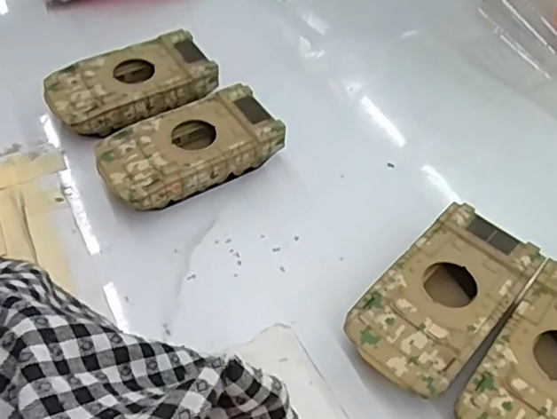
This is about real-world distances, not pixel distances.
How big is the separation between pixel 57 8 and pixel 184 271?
255 millimetres

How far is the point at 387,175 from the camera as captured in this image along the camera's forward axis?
33.6 cm

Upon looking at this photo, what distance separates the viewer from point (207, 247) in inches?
11.70

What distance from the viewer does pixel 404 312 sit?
0.250 metres

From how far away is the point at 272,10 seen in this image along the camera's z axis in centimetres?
43.6

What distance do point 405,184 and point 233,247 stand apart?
10.8 cm

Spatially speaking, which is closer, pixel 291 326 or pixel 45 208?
pixel 291 326

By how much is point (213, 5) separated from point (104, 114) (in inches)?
6.26

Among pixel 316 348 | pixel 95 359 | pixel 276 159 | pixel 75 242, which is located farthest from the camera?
pixel 276 159

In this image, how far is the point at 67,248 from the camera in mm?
298

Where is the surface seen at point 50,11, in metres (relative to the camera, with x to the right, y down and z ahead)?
(-0.168, -0.146, 0.425)

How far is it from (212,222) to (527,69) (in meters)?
0.249

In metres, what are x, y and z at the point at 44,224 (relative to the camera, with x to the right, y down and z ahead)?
(-0.124, 0.008, 0.306)

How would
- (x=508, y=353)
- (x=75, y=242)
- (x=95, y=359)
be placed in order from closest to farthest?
(x=95, y=359), (x=508, y=353), (x=75, y=242)

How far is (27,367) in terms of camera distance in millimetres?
144

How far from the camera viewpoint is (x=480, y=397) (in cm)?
22.9

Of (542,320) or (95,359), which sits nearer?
(95,359)

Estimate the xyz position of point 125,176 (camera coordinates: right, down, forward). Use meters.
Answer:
(-0.078, -0.017, 0.296)

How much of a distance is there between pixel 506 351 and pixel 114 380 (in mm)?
161

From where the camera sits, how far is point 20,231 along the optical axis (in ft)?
0.990

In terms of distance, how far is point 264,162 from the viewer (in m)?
0.333

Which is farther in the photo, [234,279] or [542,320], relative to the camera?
[234,279]

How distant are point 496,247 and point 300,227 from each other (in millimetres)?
97
